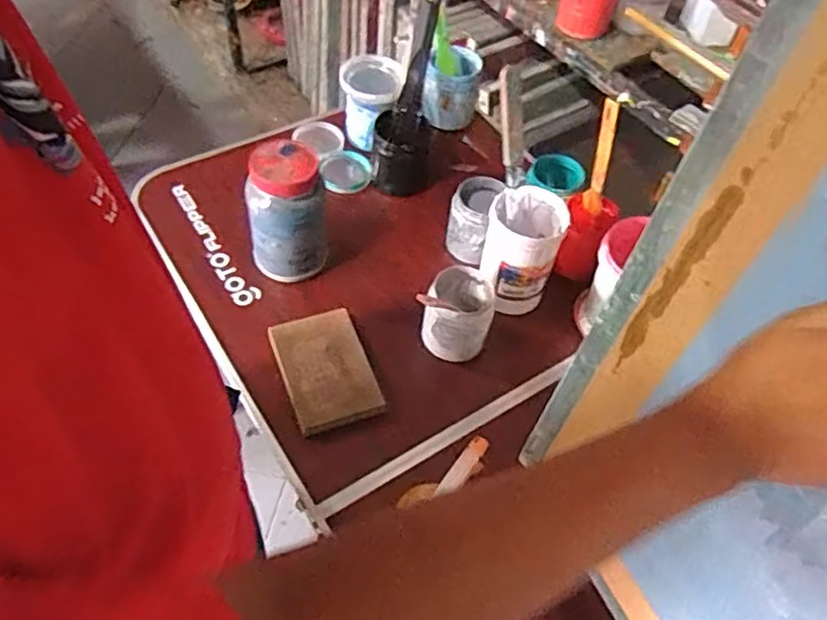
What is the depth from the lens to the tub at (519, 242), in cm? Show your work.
Edge pixels: (545, 189), (497, 312)
Real size parallel to the image plane: about 17.5 cm
Size in the image = sqrt((545 - 497)^2 + (312 - 189)^2) = 132 px
Focal length: about 680 px
Depth = focal length * real size / size in the image = 680 * 17.5 / 132 = 90.2 cm
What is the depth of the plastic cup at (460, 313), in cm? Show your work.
Edge pixels: (457, 264), (457, 362)
Real size parallel to the image plane: about 12.5 cm
Size in the image = 362 - 264 = 98 px
Depth = focal length * real size / size in the image = 680 * 12.5 / 98 = 86.7 cm
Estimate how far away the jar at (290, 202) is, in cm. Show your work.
Edge pixels: (276, 139), (297, 282)
Real size parallel to the image plane: about 18.6 cm
Size in the image = sqrt((297 - 276)^2 + (282 - 139)^2) = 145 px
Depth = focal length * real size / size in the image = 680 * 18.6 / 145 = 87.2 cm
